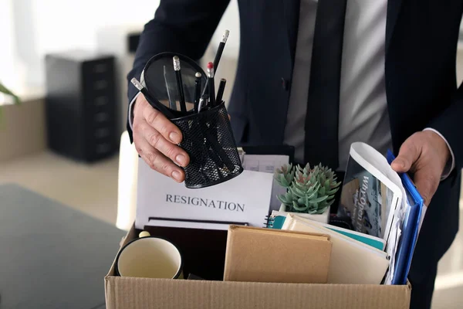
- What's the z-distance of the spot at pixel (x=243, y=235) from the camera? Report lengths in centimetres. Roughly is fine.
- 101 cm
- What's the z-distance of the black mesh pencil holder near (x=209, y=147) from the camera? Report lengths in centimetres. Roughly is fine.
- 109 cm
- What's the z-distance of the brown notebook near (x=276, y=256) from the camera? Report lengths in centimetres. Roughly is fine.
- 102 cm
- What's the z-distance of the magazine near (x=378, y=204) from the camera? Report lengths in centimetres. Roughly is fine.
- 113 cm
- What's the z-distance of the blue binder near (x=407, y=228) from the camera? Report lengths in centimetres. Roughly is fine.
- 102 cm
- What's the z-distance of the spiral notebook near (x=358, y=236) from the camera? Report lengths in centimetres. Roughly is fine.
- 109 cm
